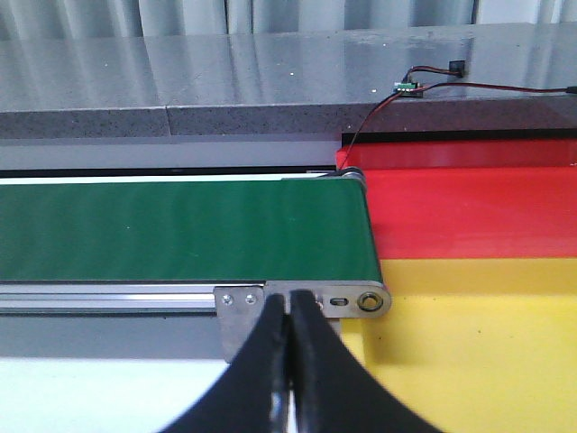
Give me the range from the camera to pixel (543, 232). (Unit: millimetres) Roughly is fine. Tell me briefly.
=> Pixel (543, 232) is at a depth of 440 mm.
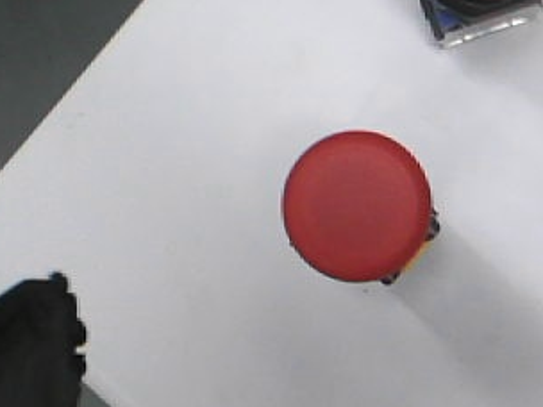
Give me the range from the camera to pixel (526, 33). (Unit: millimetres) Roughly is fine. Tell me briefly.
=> Pixel (526, 33) is at a depth of 285 mm.
